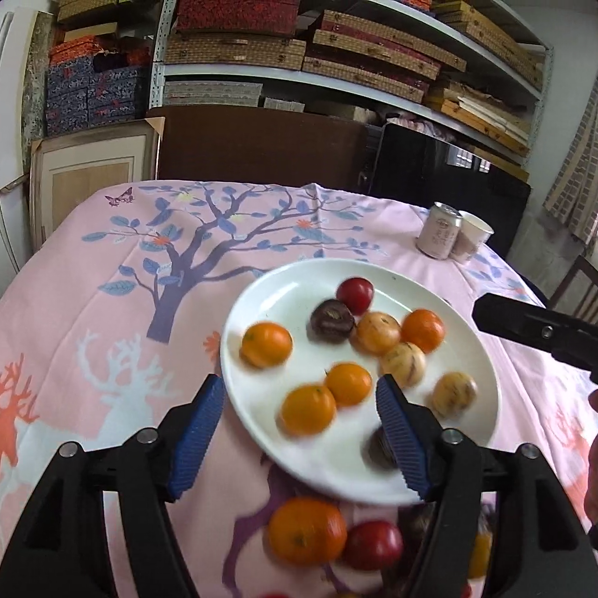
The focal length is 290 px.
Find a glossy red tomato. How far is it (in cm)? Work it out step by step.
Position in the image: (356, 292)
Edge pixels: (343, 281), (369, 306)
Span in the image = sqrt((369 - 343)^2 + (306 - 281)^2) = 36 px
Actual span: about 3.5 cm
Distance = focal length * actual span / span in the image = 290 * 3.5 / 36 = 28.2 cm
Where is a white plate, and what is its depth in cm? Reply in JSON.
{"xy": [327, 461], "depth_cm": 17.7}
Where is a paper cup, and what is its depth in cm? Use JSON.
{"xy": [473, 233], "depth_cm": 43.4}
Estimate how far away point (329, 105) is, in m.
1.013
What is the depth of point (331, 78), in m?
0.861
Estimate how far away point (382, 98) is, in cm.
93.6
